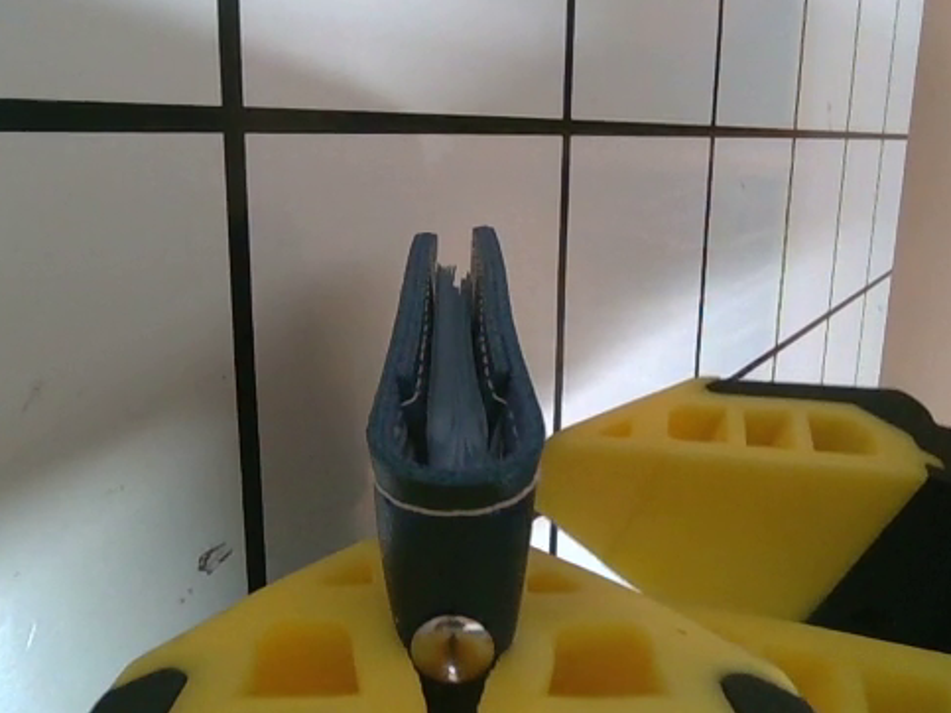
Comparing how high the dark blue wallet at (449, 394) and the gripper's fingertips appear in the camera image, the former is higher.
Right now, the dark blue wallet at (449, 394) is 3 cm from the gripper tips.
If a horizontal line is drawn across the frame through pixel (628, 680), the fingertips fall above it.
